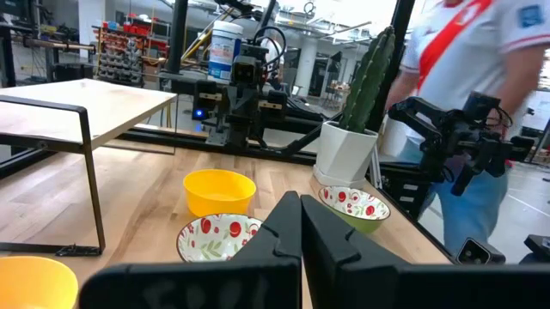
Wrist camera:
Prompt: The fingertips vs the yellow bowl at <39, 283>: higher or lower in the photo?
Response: Higher

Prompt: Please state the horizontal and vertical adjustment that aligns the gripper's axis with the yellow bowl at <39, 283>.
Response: 21.3 cm to the left and 12.6 cm down

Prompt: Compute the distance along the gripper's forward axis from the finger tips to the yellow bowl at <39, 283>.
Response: Approx. 8.6 cm

